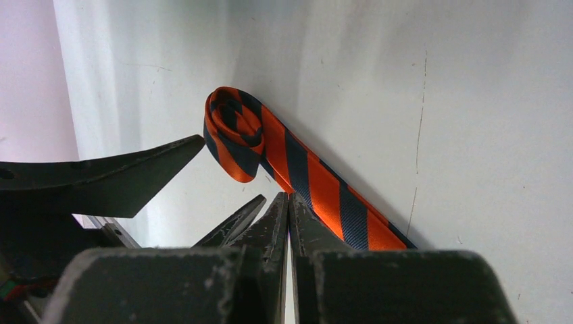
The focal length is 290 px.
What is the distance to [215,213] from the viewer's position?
1.048ft

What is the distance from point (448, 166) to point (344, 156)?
0.064 metres

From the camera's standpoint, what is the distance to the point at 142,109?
0.379 metres

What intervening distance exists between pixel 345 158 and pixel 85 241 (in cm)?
16.1

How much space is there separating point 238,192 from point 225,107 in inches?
3.69

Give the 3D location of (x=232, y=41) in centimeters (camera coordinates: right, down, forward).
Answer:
(-4.8, -10.1, 24.2)

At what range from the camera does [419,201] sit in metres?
0.171

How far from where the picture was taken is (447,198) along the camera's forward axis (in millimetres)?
160

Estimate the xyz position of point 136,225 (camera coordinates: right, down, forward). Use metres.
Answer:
(-0.258, 0.107, 0.490)

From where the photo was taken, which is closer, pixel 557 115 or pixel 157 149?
pixel 557 115

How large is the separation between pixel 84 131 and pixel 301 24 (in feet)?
1.810

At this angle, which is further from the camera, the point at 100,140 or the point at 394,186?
the point at 100,140

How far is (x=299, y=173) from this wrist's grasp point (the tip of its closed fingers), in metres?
0.064

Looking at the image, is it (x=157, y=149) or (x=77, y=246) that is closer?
(x=77, y=246)

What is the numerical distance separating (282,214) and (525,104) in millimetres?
120

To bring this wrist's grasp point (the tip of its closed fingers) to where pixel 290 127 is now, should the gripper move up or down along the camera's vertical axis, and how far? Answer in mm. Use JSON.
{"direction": "up", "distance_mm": 45}

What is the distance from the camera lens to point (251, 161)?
8.58 inches

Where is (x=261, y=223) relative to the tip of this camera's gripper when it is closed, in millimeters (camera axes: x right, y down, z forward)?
(-9, 3, -49)

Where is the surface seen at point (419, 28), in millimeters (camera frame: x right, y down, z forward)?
(68, -70, 150)

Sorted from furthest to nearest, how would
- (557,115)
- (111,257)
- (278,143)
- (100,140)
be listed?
(100,140) > (278,143) > (557,115) > (111,257)

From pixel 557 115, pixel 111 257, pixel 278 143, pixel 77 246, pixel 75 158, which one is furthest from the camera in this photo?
pixel 75 158

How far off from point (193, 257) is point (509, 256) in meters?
0.170

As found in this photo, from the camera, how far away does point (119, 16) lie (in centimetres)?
36.4

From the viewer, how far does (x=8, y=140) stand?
1.841 feet

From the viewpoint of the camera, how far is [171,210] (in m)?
0.388

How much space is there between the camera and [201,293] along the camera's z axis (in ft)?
0.120

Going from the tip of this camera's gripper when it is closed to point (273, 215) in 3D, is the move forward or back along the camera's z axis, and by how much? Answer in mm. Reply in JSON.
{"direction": "back", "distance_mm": 41}
